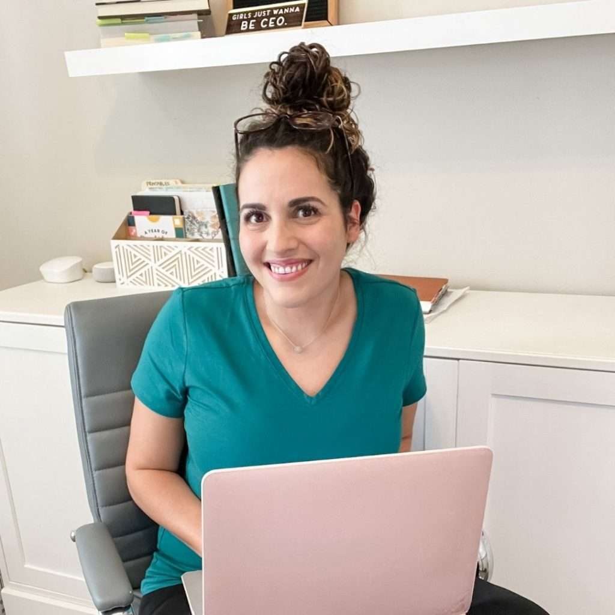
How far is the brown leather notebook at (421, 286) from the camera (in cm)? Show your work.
Opposite edges: (378, 275), (447, 279)
Physical size ≈ 16.9 cm
Size in the image = √((447 − 378)² + (279 − 275)²) = 69 px
Focal length ≈ 630 px
Distance = focal length × physical size ÷ size in the image = 630 × 16.9 ÷ 69 = 154.3 cm
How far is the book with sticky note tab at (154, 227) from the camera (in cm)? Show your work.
Opposite edges: (133, 225), (185, 228)
Physical size ≈ 14.2 cm
Size in the image = √((185 − 133)² + (228 − 225)²) = 52 px
Distance = focal length × physical size ÷ size in the image = 630 × 14.2 ÷ 52 = 172.0 cm
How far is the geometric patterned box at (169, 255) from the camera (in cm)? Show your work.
Opposite edges: (110, 253), (226, 258)
Physical size ≈ 30.9 cm
Size in the image = √((226 − 110)² + (258 − 253)²) = 116 px
Distance = focal length × physical size ÷ size in the image = 630 × 30.9 ÷ 116 = 167.8 cm
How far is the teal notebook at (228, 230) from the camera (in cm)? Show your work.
Opposite edges: (224, 184), (238, 276)
Physical size ≈ 20.8 cm
Size in the image = √((238 − 224)² + (276 − 184)²) = 93 px
Distance = focal length × physical size ÷ size in the image = 630 × 20.8 ÷ 93 = 140.9 cm
